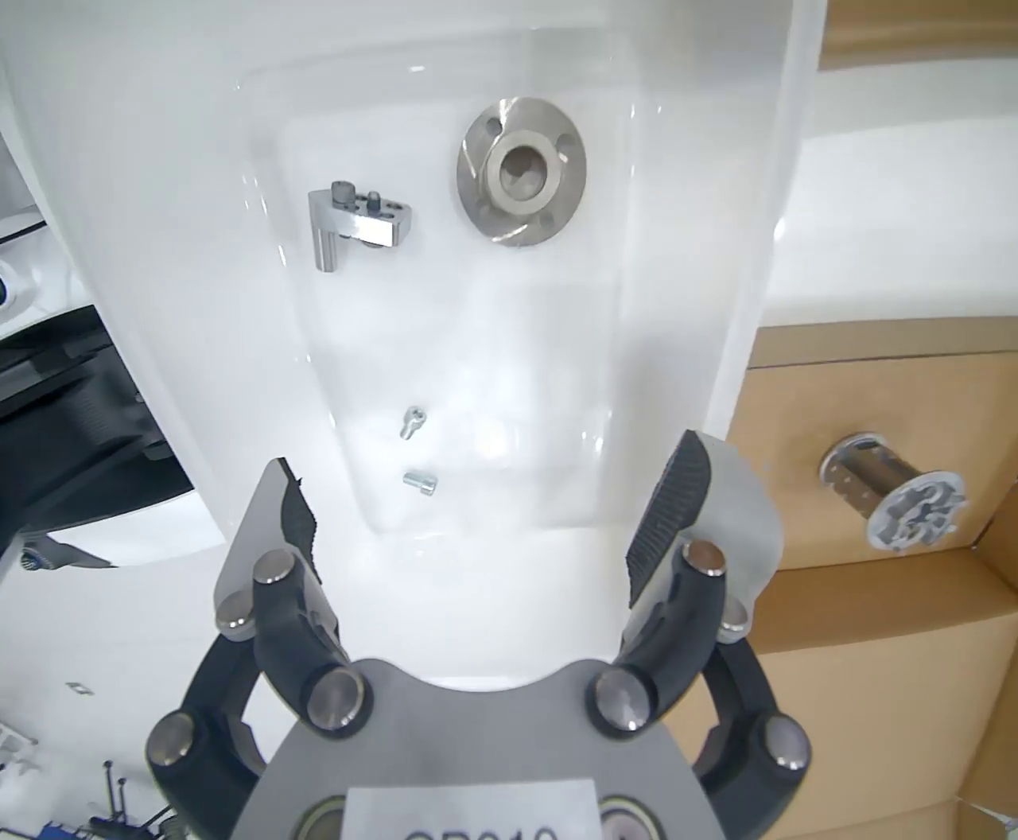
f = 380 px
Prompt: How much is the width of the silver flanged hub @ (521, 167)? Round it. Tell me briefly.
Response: Close to 6 centimeters.

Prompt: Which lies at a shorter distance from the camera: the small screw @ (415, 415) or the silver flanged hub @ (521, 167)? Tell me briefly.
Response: I'd say the silver flanged hub.

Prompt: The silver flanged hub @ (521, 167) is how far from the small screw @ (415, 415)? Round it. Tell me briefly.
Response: Roughly 15 centimeters in a straight line.

